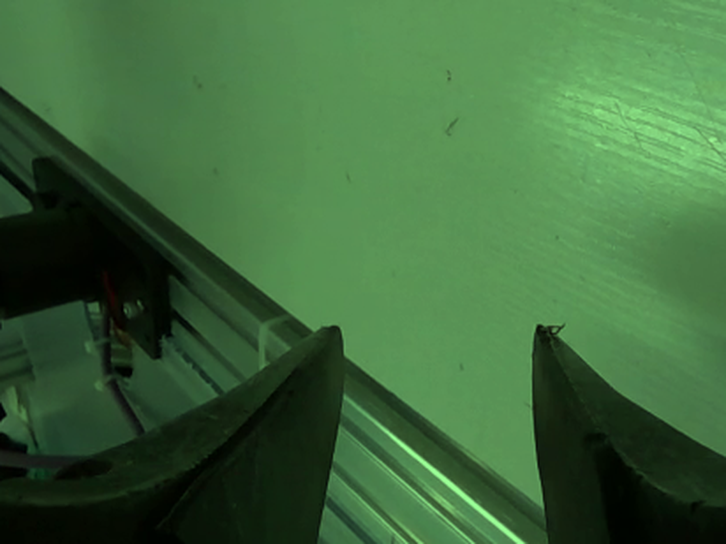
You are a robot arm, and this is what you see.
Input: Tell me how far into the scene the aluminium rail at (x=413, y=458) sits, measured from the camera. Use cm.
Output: 26.1 cm
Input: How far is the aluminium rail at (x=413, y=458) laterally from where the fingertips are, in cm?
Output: Left 1.3 cm
